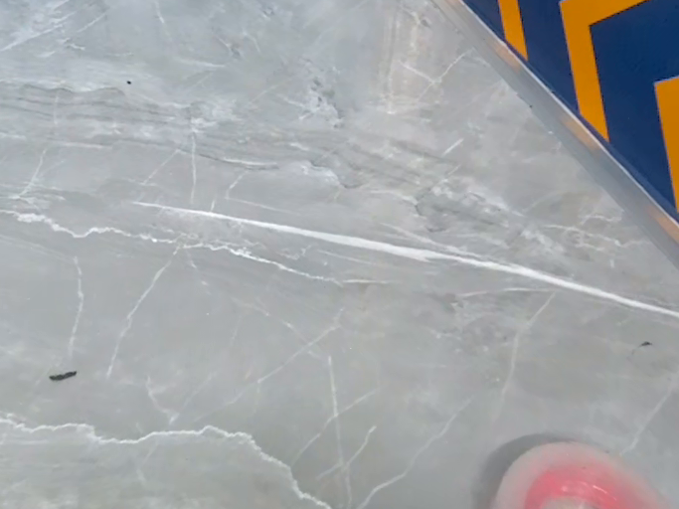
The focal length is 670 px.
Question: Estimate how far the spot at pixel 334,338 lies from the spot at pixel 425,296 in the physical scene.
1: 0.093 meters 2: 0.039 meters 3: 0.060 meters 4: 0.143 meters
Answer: 2

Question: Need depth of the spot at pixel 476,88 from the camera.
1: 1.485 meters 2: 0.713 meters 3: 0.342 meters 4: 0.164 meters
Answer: 3

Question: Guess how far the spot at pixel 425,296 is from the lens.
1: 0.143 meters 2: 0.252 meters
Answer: 2

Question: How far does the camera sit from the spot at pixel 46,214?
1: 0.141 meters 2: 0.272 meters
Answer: 2

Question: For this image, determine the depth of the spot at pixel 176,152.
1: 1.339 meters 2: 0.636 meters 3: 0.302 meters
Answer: 3

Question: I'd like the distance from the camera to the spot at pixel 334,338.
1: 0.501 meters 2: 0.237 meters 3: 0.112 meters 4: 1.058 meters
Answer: 2

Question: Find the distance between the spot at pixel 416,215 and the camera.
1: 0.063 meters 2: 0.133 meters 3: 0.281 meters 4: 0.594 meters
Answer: 3

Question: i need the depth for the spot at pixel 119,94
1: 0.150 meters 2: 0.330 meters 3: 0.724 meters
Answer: 2

